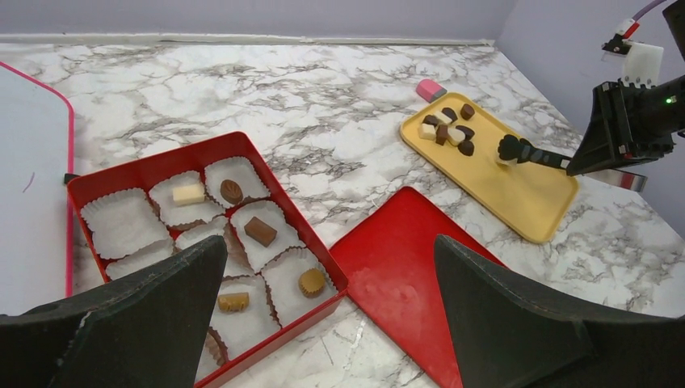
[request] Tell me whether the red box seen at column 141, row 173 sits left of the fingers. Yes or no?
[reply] Yes.
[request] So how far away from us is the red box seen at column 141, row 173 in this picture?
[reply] 40.5 cm.
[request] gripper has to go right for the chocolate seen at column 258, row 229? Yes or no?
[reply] No.
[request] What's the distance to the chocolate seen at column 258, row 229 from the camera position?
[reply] 42.1 cm.
